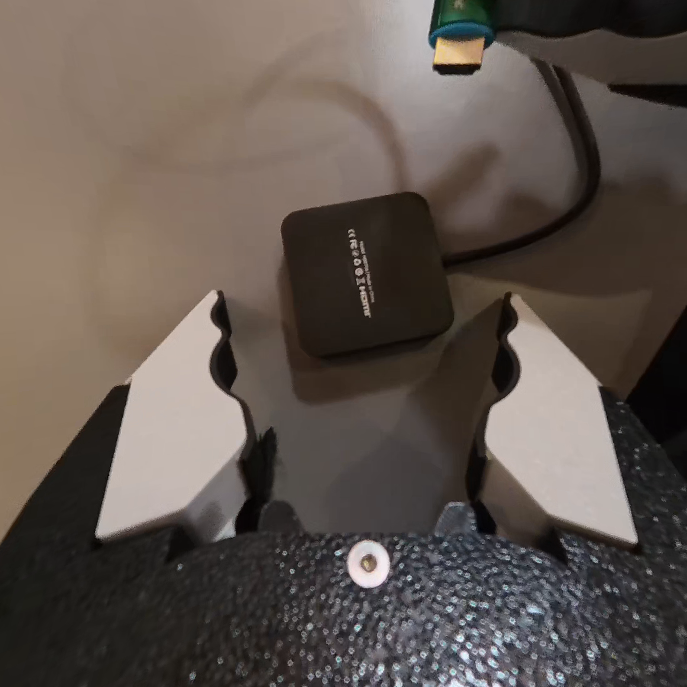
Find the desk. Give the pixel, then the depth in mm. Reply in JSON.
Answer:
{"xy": [129, 131], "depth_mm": 161}

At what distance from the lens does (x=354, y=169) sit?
6.05 inches

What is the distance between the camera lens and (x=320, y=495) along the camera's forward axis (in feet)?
0.459

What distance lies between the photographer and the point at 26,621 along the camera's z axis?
0.052 m

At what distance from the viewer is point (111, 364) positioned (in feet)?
0.492

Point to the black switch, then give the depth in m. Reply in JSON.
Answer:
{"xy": [365, 275], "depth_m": 0.135}

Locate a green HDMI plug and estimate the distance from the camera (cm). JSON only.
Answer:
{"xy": [461, 18], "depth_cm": 9.2}

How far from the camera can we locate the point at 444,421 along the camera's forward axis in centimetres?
14.0

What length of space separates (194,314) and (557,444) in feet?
0.344

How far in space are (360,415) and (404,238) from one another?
0.073 meters

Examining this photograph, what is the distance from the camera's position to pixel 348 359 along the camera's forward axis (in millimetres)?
145

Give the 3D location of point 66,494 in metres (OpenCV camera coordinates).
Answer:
(-0.048, 0.026, 0.067)

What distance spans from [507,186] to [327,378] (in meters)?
0.117

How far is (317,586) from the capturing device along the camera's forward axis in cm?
5.0

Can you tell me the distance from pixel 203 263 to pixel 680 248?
208 mm

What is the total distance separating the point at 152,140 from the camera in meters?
0.160

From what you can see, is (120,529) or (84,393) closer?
(120,529)

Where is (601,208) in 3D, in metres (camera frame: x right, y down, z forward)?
(0.115, -0.061, 0.145)

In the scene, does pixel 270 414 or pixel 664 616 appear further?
pixel 270 414

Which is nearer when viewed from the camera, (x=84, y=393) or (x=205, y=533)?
(x=205, y=533)
